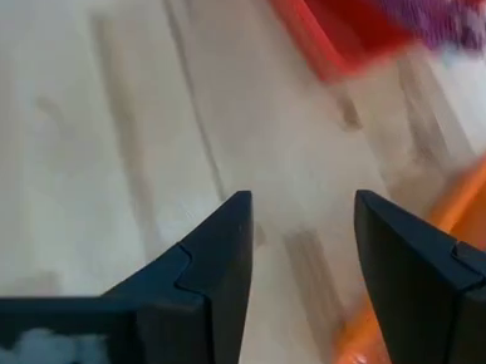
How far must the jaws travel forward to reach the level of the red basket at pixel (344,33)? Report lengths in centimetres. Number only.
15.4
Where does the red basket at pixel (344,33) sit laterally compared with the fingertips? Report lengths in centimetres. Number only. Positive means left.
-3.1
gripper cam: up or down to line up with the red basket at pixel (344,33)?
up
